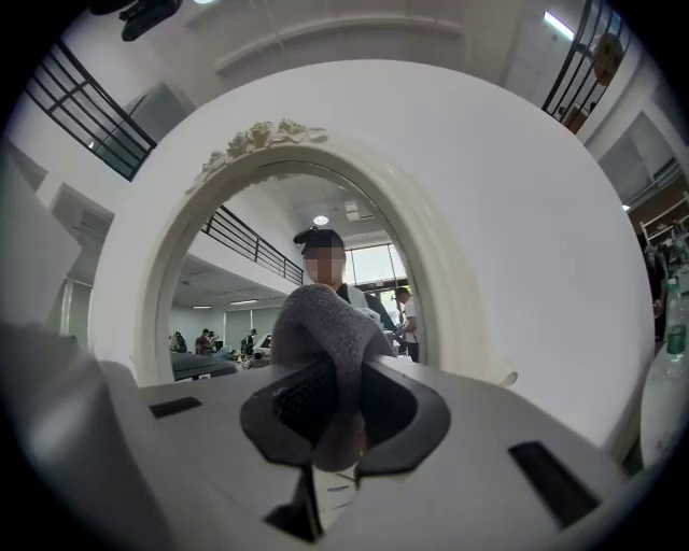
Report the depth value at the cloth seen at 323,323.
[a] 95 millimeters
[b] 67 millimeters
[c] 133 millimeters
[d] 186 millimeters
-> a
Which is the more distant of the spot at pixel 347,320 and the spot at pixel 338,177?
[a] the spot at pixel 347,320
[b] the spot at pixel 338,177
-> b
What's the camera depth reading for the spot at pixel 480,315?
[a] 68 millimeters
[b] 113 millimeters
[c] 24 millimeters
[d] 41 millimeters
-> b
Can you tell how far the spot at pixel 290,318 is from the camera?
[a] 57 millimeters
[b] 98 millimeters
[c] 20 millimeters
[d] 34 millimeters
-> b
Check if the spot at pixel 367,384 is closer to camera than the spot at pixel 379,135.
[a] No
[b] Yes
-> b
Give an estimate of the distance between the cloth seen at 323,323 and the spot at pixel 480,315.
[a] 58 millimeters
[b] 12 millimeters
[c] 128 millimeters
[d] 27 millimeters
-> c
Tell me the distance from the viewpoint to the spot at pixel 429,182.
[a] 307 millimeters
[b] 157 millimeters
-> b
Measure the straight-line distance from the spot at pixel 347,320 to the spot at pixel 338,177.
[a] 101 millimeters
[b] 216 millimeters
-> b
